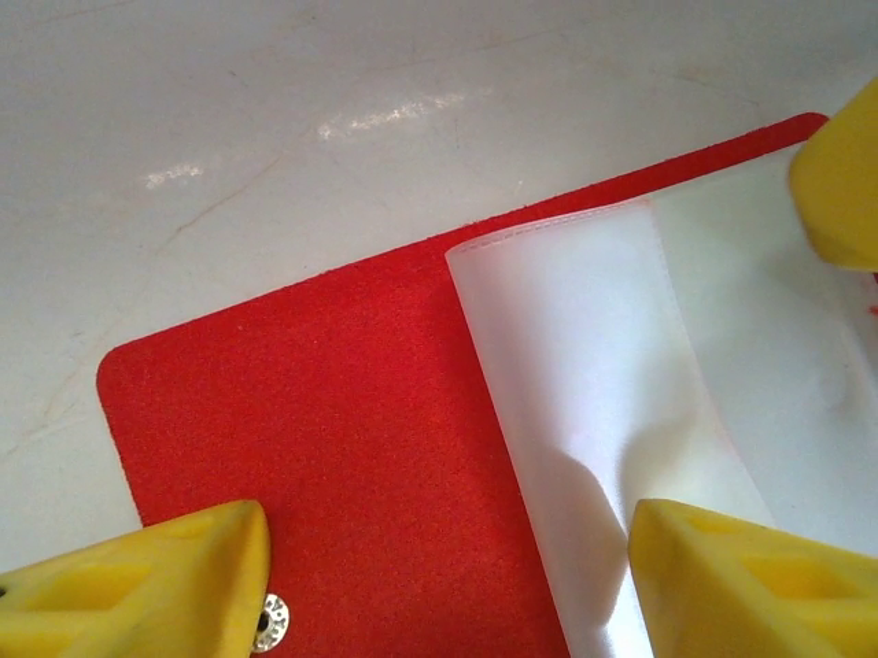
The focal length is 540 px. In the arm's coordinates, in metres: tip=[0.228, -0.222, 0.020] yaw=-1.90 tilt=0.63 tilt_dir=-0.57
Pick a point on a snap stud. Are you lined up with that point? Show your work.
Snap stud: at (272, 624)
Where the gripper would land if lowered straight down: (443, 522)
Offset right in the picture ≈ -0.031 m
Offset up in the picture ≈ -0.016 m
Picture right, in the arm's axes = (cos(yaw), sin(yaw)) = (cos(-1.90), sin(-1.90)) = (-0.323, -0.946)
Picture up, in the arm's axes = (-sin(yaw), cos(yaw)) = (0.946, -0.323)
Move = offset right * picture right + offset up * picture up = -0.031 * (-0.323, -0.946) + (-0.016) * (0.946, -0.323) = (-0.005, 0.034) m
New position = tip + move = (0.228, -0.222) + (-0.005, 0.034) = (0.223, -0.188) m
Distance to move = sqrt((-0.005)^2 + 0.034^2) = 0.034 m
Lined up (within 0.02 m)? 0.034 >= 0.02, so no
